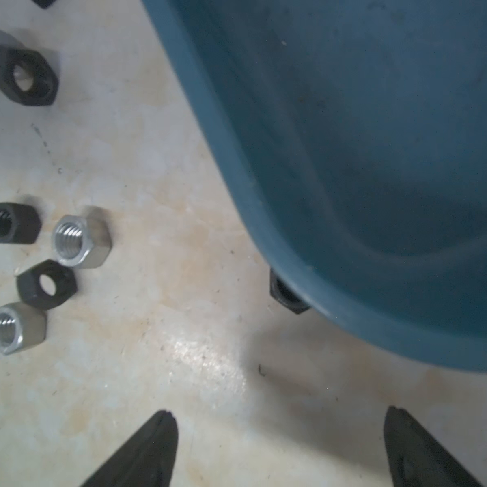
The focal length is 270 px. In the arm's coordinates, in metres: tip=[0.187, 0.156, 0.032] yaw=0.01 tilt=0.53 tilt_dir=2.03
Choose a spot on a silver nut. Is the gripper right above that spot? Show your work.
Silver nut: at (80, 235)
Going straight down, the gripper lands at: (295, 387)
Offset right in the image ≈ -0.108 m
Offset up in the image ≈ 0.061 m
Image right, in the arm's axes = (cos(yaw), sin(yaw)) = (cos(0.01), sin(0.01)) = (1.000, 0.010)
Image up, in the arm's axes = (-sin(yaw), cos(yaw)) = (-0.010, 1.000)
Move = offset right × image right + offset up × image up = -0.108 × (1.000, 0.010) + 0.061 × (-0.010, 1.000) = (-0.109, 0.060) m
New position = tip + move = (0.187, 0.156) + (-0.109, 0.060) = (0.078, 0.216) m
Length of the move = √((-0.109)² + 0.060²) = 0.124 m
Lined up (within 0.02 m)? 0.124 ≥ 0.02, so no
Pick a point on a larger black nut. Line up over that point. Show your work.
Larger black nut: at (7, 56)
Going straight down, the gripper lands at: (295, 387)
Offset right in the image ≈ -0.135 m
Offset up in the image ≈ 0.138 m
Image right, in the arm's axes = (cos(yaw), sin(yaw)) = (cos(0.01), sin(0.01)) = (1.000, 0.010)
Image up, in the arm's axes = (-sin(yaw), cos(yaw)) = (-0.010, 1.000)
Move = offset right × image right + offset up × image up = -0.135 × (1.000, 0.010) + 0.138 × (-0.010, 1.000) = (-0.136, 0.137) m
New position = tip + move = (0.187, 0.156) + (-0.136, 0.137) = (0.051, 0.293) m
Length of the move = √((-0.136)² + 0.137²) = 0.193 m
Lined up already (within 0.02 m)? 0.193 ≥ 0.02, so no
